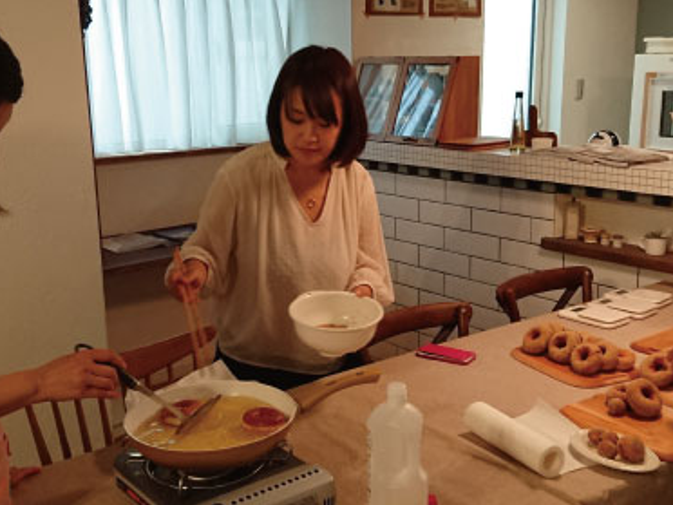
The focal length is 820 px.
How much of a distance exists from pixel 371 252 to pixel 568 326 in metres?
0.58

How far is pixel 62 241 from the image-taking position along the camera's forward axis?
2460 mm

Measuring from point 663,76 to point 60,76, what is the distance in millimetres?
3773

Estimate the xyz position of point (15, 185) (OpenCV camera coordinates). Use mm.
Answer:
(-915, -191, 2351)

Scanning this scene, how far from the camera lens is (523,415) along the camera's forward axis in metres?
1.67

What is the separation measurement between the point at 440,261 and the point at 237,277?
147cm

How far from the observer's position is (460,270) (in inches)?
131

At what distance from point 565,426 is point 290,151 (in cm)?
93

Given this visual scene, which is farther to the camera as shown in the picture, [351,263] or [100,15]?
[100,15]

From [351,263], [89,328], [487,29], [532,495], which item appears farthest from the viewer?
[487,29]

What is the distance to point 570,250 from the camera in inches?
112

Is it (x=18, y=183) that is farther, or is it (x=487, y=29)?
(x=487, y=29)

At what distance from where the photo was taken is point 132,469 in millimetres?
1388

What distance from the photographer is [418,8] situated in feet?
13.3

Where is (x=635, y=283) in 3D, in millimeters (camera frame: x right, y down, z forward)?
(993, 102, 2695)

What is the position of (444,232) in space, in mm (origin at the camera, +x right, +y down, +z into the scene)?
(445, -83, 3368)

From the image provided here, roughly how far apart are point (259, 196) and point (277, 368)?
45cm

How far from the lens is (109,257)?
3.37 meters

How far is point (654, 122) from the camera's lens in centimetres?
496

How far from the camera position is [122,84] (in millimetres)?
3585

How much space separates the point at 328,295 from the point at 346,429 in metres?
0.35

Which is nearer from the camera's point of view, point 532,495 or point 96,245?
point 532,495

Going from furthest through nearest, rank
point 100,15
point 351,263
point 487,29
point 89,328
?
point 487,29 → point 100,15 → point 89,328 → point 351,263
